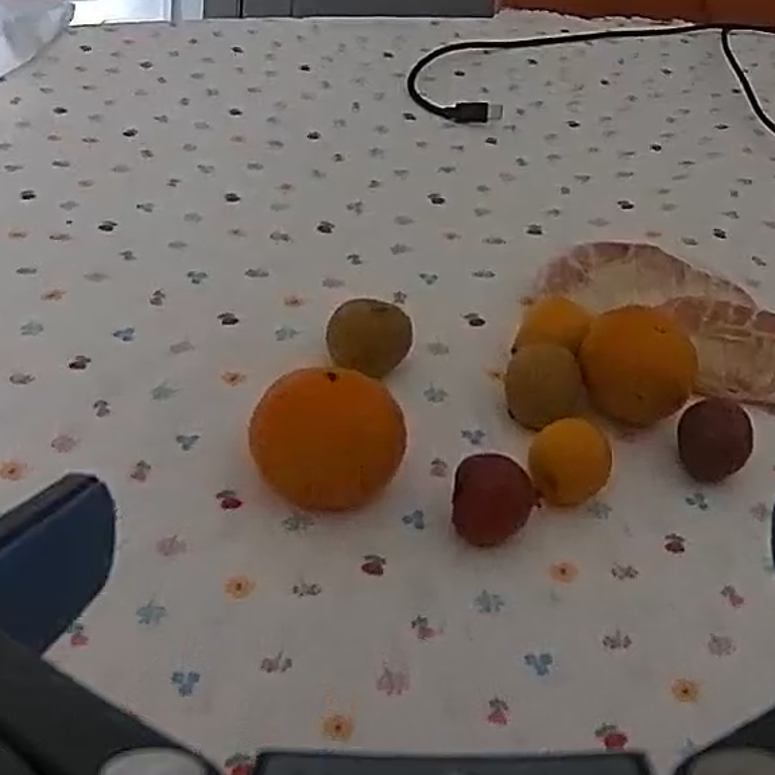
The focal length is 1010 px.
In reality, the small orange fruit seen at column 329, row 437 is 4.4 centimetres wide.
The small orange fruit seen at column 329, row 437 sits 26.6 centimetres from the camera.
